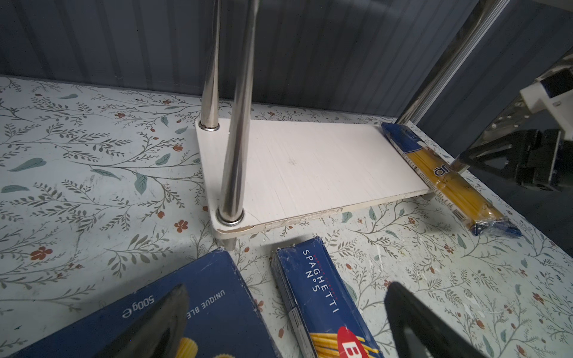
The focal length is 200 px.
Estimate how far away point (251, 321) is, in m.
0.155
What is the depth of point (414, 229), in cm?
38.8
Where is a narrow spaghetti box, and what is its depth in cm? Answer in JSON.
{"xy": [331, 330], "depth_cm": 19.5}
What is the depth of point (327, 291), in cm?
22.0
